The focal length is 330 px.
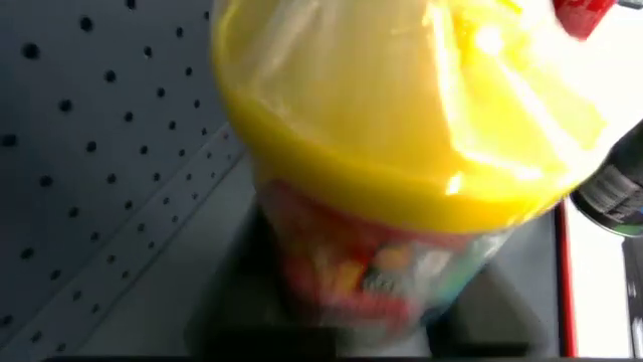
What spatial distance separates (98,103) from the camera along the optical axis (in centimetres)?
15.5

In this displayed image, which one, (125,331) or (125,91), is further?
(125,331)

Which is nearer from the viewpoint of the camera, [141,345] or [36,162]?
[36,162]

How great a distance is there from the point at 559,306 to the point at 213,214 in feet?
0.880

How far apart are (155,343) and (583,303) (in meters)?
0.300

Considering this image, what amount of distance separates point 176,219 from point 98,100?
111mm

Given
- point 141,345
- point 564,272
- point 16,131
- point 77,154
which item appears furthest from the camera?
point 564,272

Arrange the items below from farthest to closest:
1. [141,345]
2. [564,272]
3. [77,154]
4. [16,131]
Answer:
[564,272] → [141,345] → [77,154] → [16,131]

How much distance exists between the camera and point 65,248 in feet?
0.544

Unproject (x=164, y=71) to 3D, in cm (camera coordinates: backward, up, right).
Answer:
(-18.6, 6.6, -9.0)

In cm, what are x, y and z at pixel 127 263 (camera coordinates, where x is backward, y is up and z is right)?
(-21.1, -5.0, -12.6)

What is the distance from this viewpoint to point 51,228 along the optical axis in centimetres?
15.5

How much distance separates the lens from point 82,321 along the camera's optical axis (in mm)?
193

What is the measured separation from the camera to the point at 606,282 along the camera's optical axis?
25.7cm

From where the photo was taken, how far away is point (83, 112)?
0.490 ft

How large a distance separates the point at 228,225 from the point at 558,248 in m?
0.268

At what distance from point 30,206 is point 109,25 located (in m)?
0.087

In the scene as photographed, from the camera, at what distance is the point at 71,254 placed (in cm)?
17.0

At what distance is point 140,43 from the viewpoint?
0.165 meters

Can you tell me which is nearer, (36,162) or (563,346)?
(36,162)

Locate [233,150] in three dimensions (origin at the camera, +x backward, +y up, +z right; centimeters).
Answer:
(-29.1, 3.2, -7.8)

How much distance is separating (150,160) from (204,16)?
3.69 inches

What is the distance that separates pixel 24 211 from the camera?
141 millimetres
